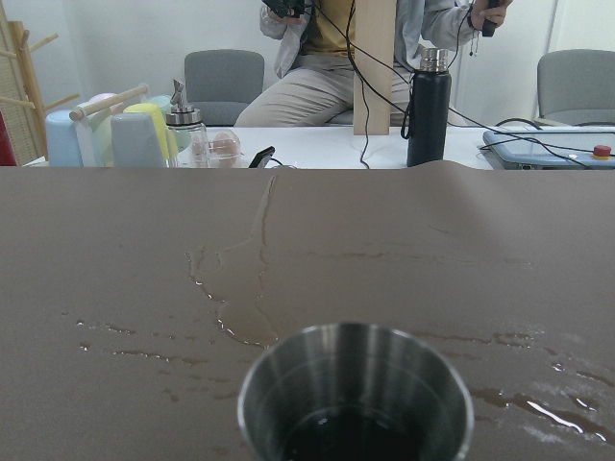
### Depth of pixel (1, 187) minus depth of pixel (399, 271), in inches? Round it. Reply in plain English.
How much farther pixel (1, 187) is than pixel (399, 271) from the camera: 8 inches.

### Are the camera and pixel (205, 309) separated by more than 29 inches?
no

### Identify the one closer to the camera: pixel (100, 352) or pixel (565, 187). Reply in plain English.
The nearer to the camera, of pixel (100, 352) and pixel (565, 187), is pixel (100, 352).

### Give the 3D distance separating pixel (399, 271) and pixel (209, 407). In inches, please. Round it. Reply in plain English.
A straight line from pixel (399, 271) to pixel (209, 407) would be 7 inches long.

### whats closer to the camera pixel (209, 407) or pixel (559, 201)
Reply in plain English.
Of pixel (209, 407) and pixel (559, 201), the one in front from the camera's view is pixel (209, 407).

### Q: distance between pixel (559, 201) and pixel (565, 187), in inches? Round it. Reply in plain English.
The real-world distance between pixel (559, 201) and pixel (565, 187) is approximately 2 inches.

